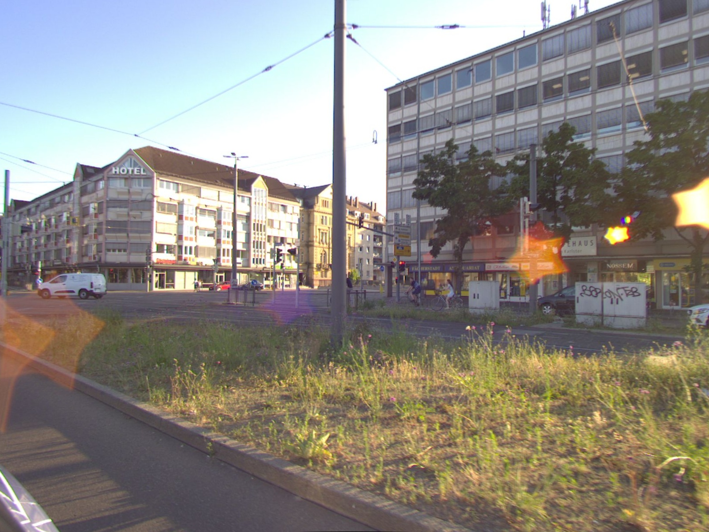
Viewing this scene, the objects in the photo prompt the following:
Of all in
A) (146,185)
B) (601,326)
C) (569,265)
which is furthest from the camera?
(146,185)

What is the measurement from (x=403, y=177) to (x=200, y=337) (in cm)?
3248

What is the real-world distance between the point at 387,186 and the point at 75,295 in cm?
2688

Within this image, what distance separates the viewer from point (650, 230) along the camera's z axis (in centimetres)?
2242

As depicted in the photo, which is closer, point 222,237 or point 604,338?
point 604,338

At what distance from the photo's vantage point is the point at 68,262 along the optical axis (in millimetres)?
74507

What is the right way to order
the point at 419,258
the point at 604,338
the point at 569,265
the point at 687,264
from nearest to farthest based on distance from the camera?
1. the point at 604,338
2. the point at 687,264
3. the point at 569,265
4. the point at 419,258

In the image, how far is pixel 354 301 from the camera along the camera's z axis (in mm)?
21351

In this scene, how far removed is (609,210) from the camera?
24262 mm

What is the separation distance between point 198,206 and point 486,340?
65.3 m

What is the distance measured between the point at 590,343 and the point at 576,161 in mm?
18034

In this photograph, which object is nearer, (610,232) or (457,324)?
(457,324)

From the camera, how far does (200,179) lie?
236ft

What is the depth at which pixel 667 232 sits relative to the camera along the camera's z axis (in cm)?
2704

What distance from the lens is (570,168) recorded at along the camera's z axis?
25.6 metres

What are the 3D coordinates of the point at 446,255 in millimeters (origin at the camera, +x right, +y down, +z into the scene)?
(7871, -863, 37515)

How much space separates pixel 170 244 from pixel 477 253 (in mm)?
47834

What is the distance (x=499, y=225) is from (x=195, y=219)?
51588mm

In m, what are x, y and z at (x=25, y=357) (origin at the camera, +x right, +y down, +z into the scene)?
(-5.37, 1.45, 7.24)

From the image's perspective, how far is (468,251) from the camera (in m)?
36.1

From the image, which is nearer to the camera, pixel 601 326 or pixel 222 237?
pixel 601 326

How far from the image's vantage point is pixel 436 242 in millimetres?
34253

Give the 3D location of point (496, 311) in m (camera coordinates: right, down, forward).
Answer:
(5.30, 1.65, 16.40)
